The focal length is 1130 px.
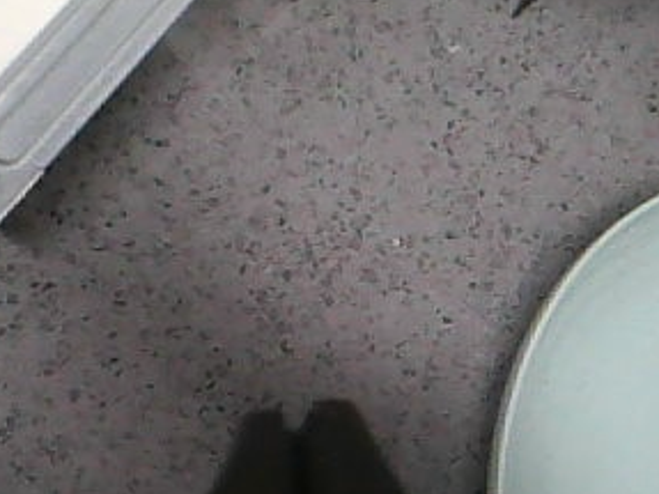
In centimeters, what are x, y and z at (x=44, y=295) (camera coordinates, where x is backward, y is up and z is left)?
(-28.4, -1.2, 7.2)

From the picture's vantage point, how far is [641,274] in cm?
34.9

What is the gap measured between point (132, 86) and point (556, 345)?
0.470ft

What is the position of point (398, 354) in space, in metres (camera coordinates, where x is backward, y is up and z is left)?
(-0.320, -0.030, -0.019)

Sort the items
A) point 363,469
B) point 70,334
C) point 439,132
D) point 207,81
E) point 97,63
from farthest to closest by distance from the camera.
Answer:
point 439,132
point 207,81
point 70,334
point 97,63
point 363,469

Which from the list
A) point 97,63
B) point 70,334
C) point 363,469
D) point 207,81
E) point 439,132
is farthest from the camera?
point 439,132

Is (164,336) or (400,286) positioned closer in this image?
(164,336)

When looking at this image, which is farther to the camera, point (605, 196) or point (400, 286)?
point (605, 196)

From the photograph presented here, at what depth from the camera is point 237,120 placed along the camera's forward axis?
0.310 m

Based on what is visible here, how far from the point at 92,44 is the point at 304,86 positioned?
0.247ft

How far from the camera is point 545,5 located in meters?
0.354

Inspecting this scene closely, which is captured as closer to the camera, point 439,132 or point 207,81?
point 207,81

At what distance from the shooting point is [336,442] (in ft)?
0.342

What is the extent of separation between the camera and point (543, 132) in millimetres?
348

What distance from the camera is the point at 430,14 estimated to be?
33.8 centimetres

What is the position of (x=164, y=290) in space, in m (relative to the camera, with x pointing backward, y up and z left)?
(-0.296, -0.011, 0.043)

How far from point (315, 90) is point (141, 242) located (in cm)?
6.7

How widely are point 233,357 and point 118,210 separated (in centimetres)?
4.9

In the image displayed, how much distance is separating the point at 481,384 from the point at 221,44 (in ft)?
0.400

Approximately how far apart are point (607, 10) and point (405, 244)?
0.354 ft

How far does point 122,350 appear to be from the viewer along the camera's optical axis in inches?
11.42

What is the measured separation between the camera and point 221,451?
298mm

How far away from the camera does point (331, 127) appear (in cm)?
32.1
